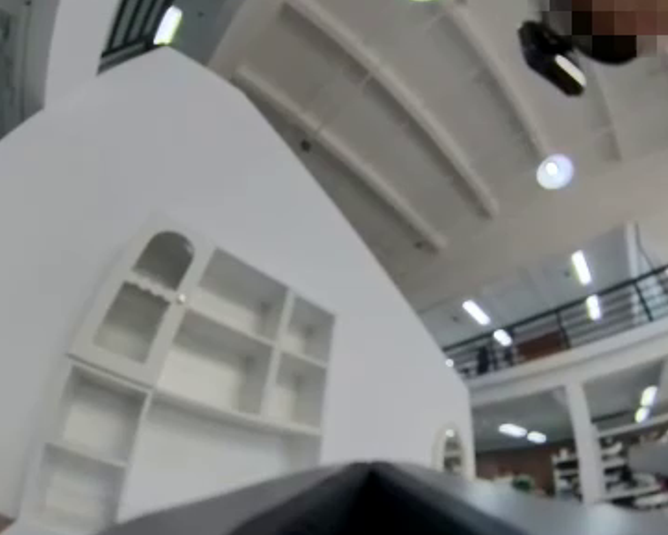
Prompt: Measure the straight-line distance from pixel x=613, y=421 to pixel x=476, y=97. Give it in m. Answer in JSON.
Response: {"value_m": 6.65}

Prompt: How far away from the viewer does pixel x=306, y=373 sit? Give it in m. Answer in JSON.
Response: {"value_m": 1.29}

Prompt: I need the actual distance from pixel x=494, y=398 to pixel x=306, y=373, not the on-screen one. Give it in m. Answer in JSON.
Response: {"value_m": 3.99}

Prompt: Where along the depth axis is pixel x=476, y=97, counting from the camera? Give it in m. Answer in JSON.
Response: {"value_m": 4.18}

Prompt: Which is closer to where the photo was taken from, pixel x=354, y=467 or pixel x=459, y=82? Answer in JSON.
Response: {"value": "pixel x=354, y=467"}

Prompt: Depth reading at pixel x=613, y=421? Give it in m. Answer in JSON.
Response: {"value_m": 3.31}

